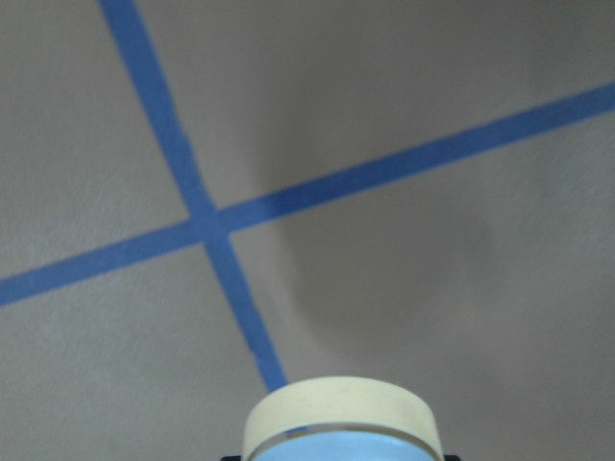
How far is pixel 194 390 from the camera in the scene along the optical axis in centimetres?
20.4

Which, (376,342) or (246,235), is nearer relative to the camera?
(246,235)

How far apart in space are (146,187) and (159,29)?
0.054 metres

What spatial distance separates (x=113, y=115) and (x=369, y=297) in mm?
120

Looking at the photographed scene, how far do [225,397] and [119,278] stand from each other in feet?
0.247

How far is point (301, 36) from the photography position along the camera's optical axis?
145mm

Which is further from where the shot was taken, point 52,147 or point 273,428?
point 52,147

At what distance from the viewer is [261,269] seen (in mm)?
180

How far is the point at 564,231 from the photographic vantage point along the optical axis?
187 millimetres

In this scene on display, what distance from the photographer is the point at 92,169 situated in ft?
0.518

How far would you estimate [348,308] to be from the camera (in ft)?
0.630

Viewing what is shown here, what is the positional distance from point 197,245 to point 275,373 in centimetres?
7.3

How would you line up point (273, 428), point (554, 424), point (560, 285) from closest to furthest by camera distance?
point (273, 428) < point (560, 285) < point (554, 424)

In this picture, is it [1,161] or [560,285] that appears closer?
[1,161]

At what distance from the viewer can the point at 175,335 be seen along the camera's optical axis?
0.190 meters

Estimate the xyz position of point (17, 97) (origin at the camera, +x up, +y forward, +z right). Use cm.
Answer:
(4.4, 14.4, -9.4)

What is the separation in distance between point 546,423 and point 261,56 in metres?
0.225

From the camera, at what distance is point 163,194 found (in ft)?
0.538

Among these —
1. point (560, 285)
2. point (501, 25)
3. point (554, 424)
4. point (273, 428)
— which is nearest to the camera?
point (273, 428)

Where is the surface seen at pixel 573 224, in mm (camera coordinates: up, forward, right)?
(3, 186, 111)

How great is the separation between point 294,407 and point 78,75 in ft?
0.405

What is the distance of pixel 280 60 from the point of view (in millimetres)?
148

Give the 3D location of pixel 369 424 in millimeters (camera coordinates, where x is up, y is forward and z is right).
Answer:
(-52, 121, 17)
